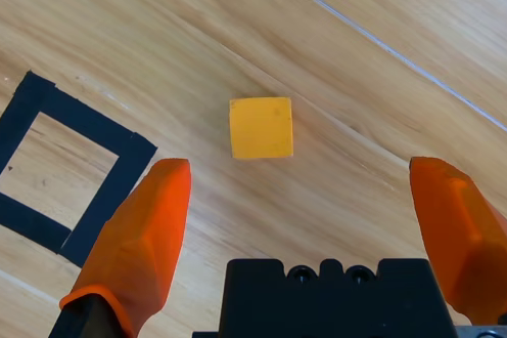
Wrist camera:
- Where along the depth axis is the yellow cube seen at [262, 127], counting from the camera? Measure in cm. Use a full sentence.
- From the viewpoint of this photo, the yellow cube seen at [262, 127] is 25.9 cm away.
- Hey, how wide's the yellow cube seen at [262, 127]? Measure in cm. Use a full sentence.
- The breadth of the yellow cube seen at [262, 127] is about 4.0 cm.
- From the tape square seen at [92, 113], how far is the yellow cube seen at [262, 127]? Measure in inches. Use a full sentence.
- The straight-line distance between the tape square seen at [92, 113] and the yellow cube seen at [262, 127] is 4.9 in.
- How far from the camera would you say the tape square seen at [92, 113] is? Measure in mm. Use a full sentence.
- From the lens, the tape square seen at [92, 113] is about 282 mm away.
